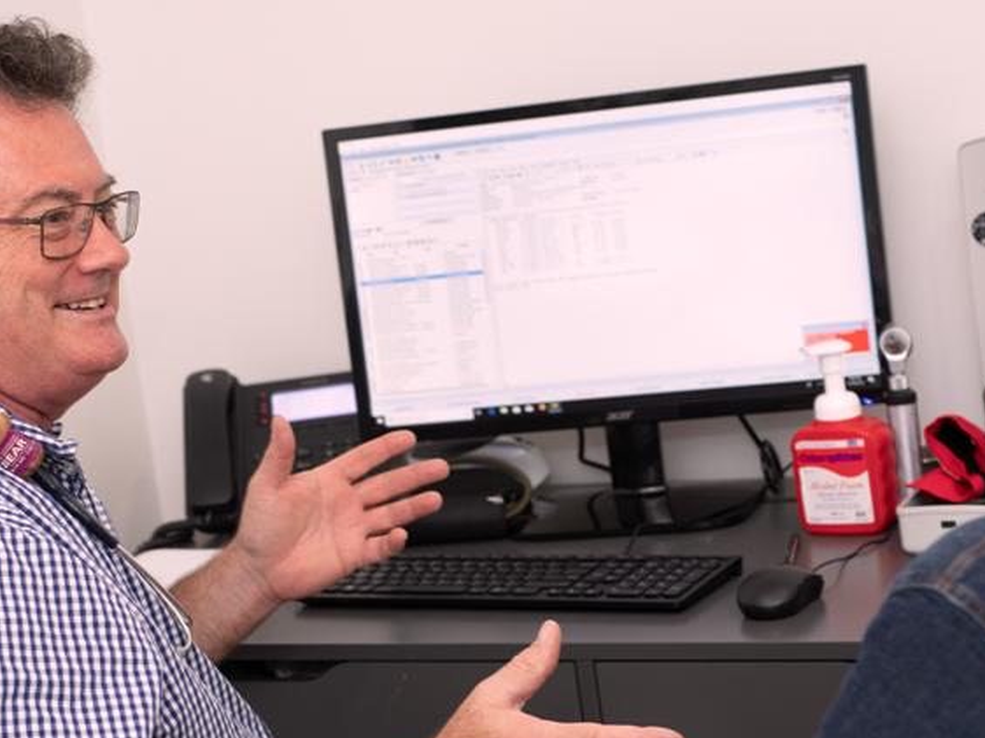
camera depth of the computer monitor - 1.95 metres
the spot at (149,442) depth estimate - 2.37 metres
real distance the computer monitor at (614,270) to the keyboard at (535,582) - 0.38 metres
distance from camera to the keyboard - 1.72 metres
point-to-point distance the spot at (379,330)–the monitor stand at (637,496) - 0.32 metres
the monitor stand depth value - 2.04 metres
